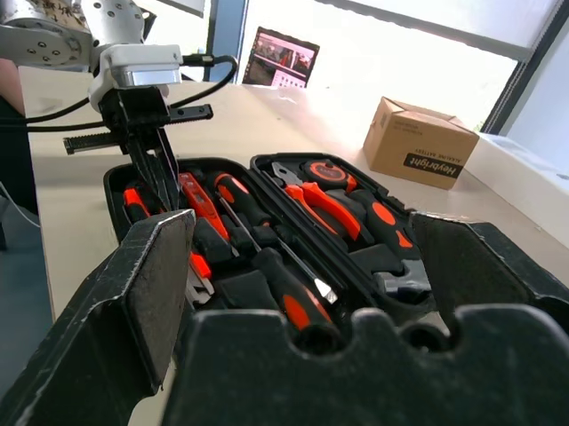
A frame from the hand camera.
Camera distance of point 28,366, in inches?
2.2 in
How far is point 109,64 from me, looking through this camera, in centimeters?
24.5 cm
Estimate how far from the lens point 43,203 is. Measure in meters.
0.309 m
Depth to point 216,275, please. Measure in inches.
10.0 in
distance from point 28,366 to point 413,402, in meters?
0.057 m
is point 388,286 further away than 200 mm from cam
Yes
